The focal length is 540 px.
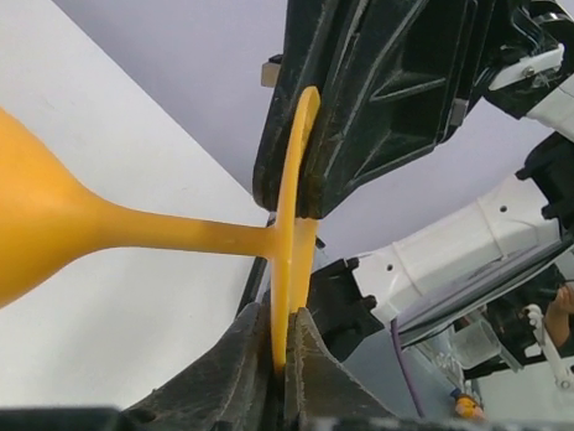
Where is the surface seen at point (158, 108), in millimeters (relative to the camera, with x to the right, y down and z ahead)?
(-179, -149, 768)

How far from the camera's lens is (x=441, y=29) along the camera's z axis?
6.91 inches

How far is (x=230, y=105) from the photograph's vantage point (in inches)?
31.13

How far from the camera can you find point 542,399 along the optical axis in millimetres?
2678

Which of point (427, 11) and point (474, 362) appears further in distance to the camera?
point (474, 362)

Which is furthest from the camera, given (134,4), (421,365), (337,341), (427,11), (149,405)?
(421,365)

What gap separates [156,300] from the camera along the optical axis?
21.08 inches

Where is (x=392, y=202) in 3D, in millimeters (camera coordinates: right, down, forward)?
(166, -19, 840)

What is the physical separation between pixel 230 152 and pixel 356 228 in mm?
234

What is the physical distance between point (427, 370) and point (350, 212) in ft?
1.07

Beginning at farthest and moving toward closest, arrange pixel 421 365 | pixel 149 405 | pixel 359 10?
pixel 421 365 > pixel 359 10 > pixel 149 405

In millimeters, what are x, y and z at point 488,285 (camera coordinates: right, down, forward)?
(319, 111, 838)

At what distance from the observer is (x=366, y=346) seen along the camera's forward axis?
0.82m

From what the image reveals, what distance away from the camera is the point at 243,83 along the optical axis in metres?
0.78

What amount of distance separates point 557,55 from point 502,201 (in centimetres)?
23.8

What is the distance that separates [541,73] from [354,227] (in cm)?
58.3

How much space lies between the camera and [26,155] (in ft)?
0.43

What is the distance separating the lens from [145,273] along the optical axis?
1.798 ft

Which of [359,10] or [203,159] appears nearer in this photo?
[359,10]

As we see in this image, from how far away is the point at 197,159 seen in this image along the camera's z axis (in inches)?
30.20

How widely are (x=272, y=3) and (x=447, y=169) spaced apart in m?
0.34

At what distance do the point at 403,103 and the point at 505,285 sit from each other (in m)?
0.73

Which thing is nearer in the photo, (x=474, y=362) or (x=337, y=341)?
(x=337, y=341)
